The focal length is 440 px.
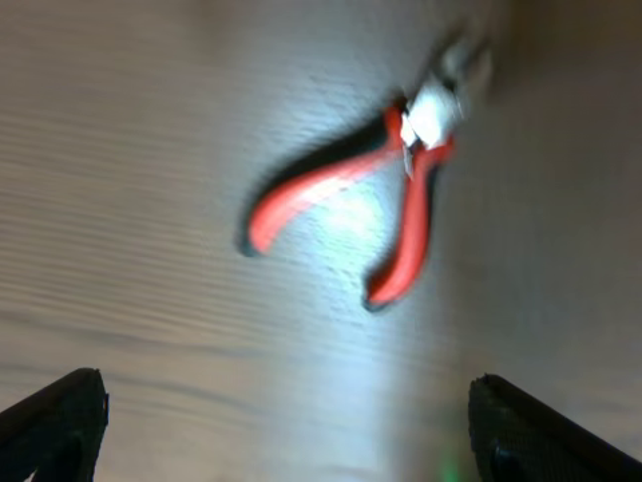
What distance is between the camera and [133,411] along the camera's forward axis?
0.930ft

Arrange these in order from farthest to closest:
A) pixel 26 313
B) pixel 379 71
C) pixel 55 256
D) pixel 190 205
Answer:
pixel 26 313
pixel 55 256
pixel 190 205
pixel 379 71

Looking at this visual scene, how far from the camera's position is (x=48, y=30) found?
0.446 ft

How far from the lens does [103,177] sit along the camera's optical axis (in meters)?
0.169

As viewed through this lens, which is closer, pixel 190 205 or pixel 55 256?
pixel 190 205

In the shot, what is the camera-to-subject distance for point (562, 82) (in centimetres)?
13.6

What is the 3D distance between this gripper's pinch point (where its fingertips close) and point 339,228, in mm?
91

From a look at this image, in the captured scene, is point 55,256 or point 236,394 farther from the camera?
point 236,394

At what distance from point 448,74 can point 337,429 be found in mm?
217

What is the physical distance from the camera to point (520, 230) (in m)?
0.170

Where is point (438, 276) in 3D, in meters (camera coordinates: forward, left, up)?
(0.187, -0.049, -0.015)

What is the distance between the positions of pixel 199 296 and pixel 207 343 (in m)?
0.036

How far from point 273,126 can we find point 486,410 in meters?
0.108

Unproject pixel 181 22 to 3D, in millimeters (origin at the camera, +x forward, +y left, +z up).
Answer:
(132, 44, 68)

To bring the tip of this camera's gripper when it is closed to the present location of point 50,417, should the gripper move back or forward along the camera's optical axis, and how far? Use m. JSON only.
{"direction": "back", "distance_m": 0.024}

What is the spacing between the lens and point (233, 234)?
18.2 centimetres

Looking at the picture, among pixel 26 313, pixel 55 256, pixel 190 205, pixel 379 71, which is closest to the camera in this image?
pixel 379 71

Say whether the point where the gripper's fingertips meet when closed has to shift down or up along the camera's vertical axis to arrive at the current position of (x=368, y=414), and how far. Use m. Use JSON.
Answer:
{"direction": "down", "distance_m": 0.068}

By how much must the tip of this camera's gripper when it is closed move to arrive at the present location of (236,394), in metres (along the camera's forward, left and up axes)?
(0.162, 0.043, -0.058)

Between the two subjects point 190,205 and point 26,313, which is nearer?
point 190,205

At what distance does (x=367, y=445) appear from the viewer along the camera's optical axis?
0.279 meters

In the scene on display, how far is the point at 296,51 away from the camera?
13.6cm

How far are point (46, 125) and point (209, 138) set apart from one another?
6.4 centimetres

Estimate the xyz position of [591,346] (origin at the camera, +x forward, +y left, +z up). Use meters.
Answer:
(0.205, -0.122, -0.048)

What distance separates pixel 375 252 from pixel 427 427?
137mm

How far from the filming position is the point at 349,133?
0.151 meters

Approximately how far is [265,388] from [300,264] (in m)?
0.100
